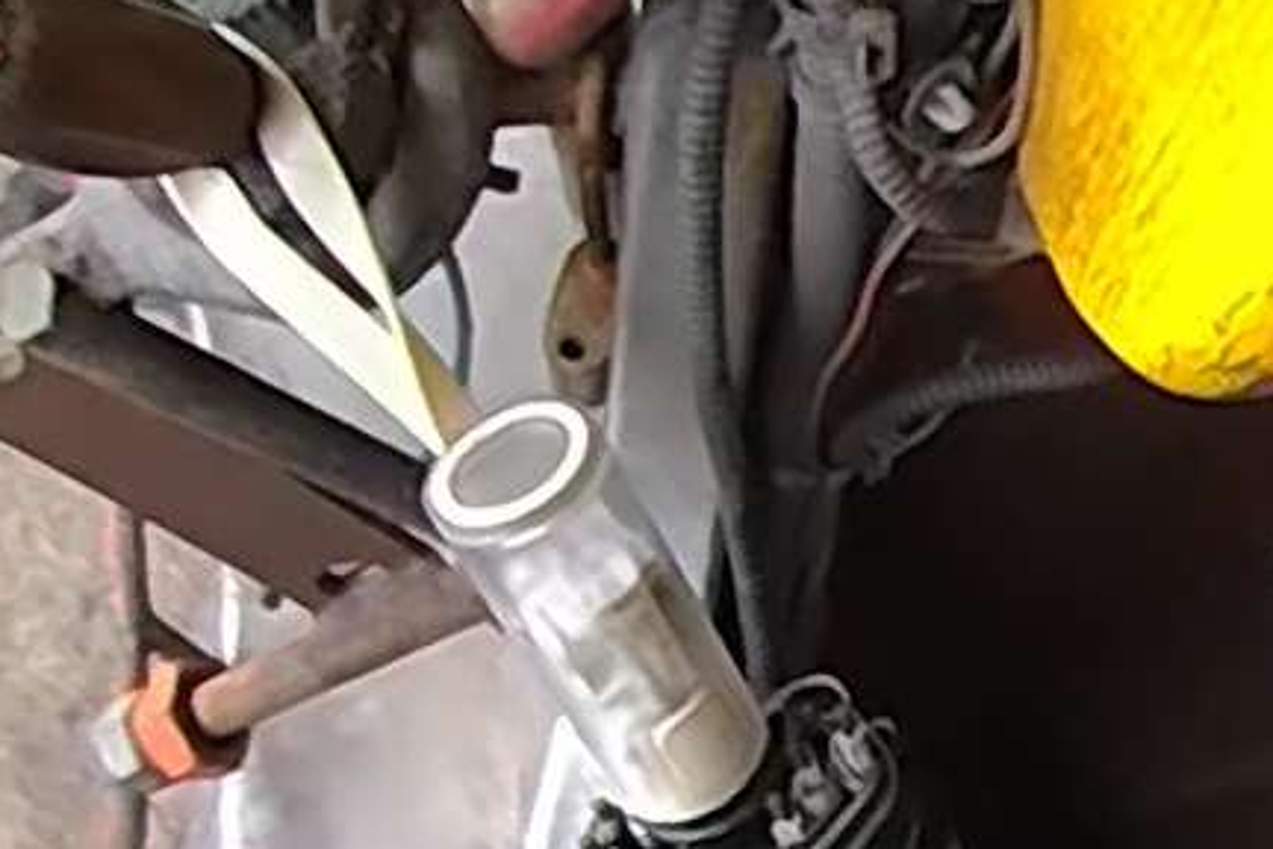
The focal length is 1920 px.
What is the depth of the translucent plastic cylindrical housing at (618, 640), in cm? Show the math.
Opposite edges: (483, 418), (711, 811)
True size ≈ 7.8 cm
Size in pixels = sqrt((711 - 483)^2 + (811 - 418)^2) = 454 px
Distance = focal length * true size / size in pixels = 1920 * 7.8 / 454 = 33.0 cm
